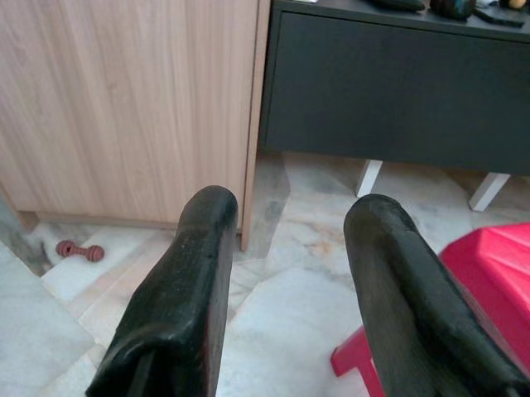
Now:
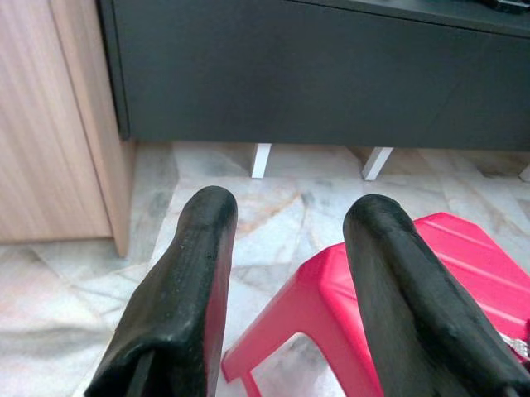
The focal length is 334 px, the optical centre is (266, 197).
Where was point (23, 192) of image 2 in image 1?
[188, 179]
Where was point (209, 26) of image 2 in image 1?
[350, 52]
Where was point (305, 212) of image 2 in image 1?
hidden
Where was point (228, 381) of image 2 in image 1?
[338, 374]
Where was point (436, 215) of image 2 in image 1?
out of view
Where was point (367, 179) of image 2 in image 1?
[475, 209]
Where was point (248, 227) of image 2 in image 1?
hidden
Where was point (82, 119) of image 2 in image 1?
[250, 120]
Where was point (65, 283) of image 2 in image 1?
hidden
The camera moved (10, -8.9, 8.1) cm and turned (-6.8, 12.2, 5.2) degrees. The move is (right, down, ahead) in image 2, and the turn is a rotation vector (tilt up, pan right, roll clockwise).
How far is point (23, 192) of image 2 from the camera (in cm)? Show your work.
Match in image 1: (188, 179)
Lens distortion: small
Corrected for the turn = (188, 179) rotated by (6.8, -12.2, -5.2) degrees = (103, 147)
Shift in x = 103 − 23 = 80 px
Pixels from centre = 103 − 266 = -163 px
Depth = (focal length × move right − pixels from centre × move ahead) / shift = (334 × 10 − (-163) × 8.1) / 80 = (3340 − (-1320.3)) / 80 = 4660.3 / 80 = 58.3 cm
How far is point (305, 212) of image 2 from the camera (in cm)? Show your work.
Match in image 1: hidden, so can't triangulate
Depth ≈ 100.8 cm
